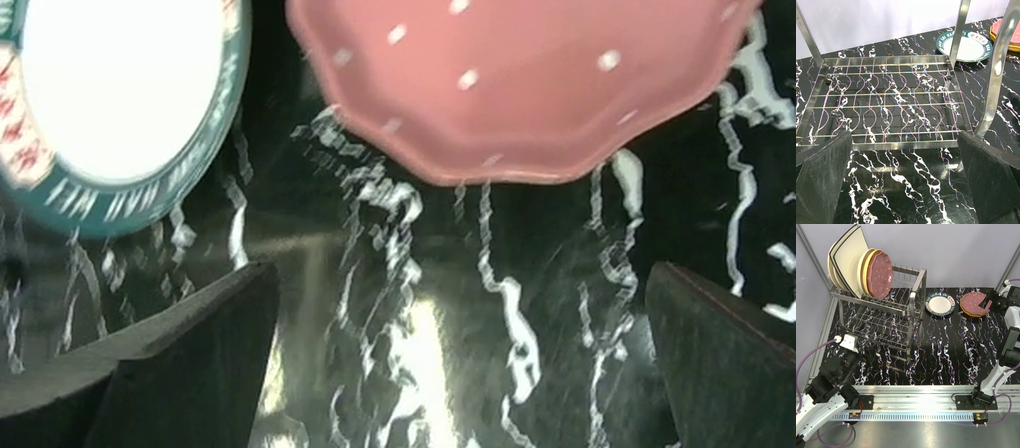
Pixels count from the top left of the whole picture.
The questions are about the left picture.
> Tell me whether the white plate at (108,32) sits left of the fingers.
Yes.
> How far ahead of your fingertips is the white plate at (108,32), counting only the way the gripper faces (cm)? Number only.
22
